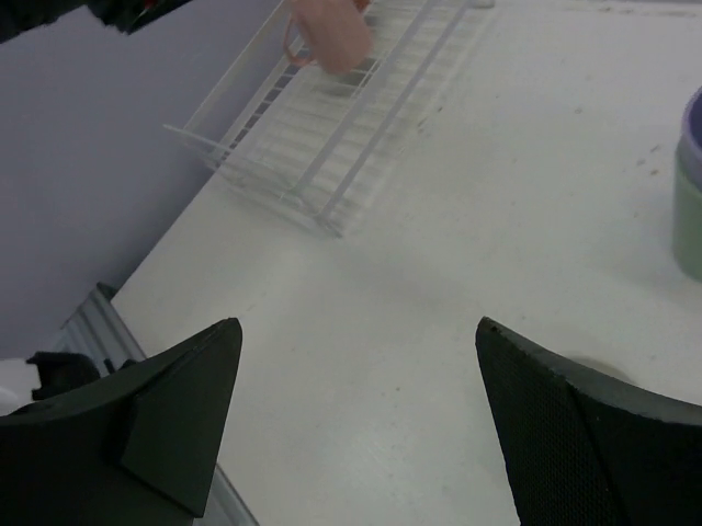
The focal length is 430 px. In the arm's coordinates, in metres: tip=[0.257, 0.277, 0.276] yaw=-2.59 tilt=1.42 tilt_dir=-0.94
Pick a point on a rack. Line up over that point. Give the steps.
Rack: pixel (330, 144)
Where the gripper would land: (509, 435)
Offset right in the image ≈ -0.117 m
Offset up in the image ≈ 0.287 m
Image right, in the arm's axes = (cos(yaw), sin(yaw)) = (cos(-2.59), sin(-2.59)) = (-0.852, -0.524)
Image up, in the arm's axes = (-sin(yaw), cos(yaw)) = (0.524, -0.852)
Move = offset right * image right + offset up * image up = -0.117 * (-0.852, -0.524) + 0.287 * (0.524, -0.852) = (0.250, -0.183) m
New position = tip + move = (0.257, 0.277) + (0.250, -0.183) = (0.507, 0.094) m
Length of the move = sqrt(0.250^2 + (-0.183)^2) = 0.310 m
Lined up before the move (within 0.02 m)? 0.310 >= 0.02, so no
